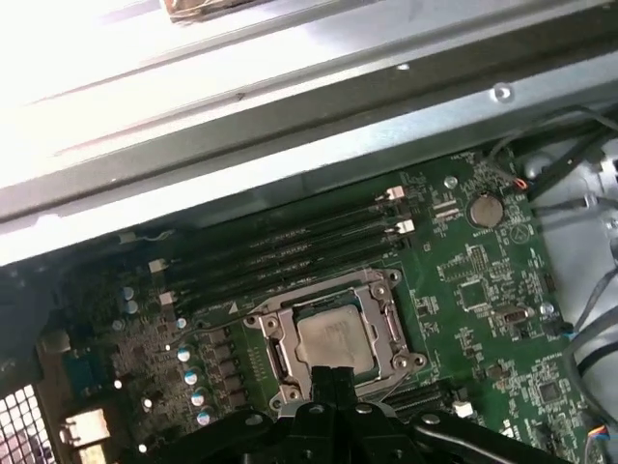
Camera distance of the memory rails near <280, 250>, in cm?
about 24.0 centimeters

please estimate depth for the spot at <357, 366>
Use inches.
about 9.2 inches

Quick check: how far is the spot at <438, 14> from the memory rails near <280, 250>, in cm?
about 19.7 centimeters

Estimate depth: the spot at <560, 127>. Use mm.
about 253 millimeters

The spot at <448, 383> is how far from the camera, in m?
about 0.241 meters

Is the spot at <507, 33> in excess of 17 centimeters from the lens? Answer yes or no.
no

